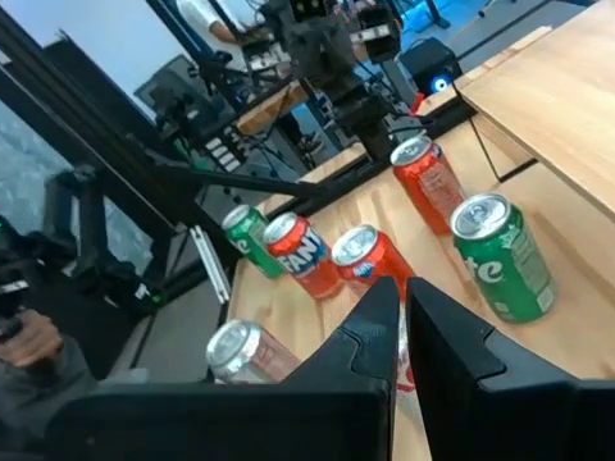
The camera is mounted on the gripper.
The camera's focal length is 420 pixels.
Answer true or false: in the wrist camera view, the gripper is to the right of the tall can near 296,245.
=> true
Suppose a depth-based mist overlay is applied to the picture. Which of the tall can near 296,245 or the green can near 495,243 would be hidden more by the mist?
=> the tall can
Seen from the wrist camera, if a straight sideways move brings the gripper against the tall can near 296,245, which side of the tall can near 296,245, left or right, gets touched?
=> right
